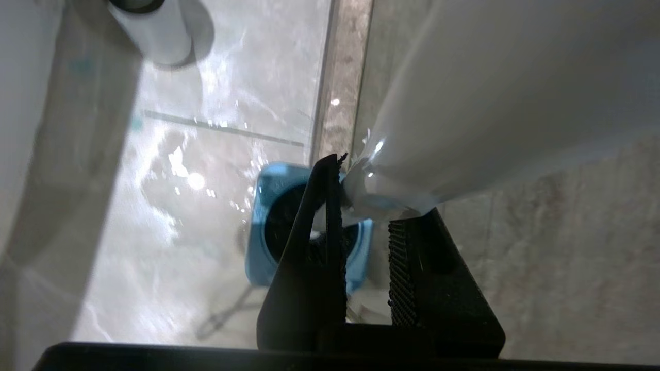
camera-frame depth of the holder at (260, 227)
Approx. 265 millimetres.
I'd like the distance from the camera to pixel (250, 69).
Approx. 429 millimetres.
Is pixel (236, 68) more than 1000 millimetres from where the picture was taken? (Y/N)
N.
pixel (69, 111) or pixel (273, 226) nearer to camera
Pixel (273, 226).
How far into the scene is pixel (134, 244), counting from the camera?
Approx. 389 millimetres.
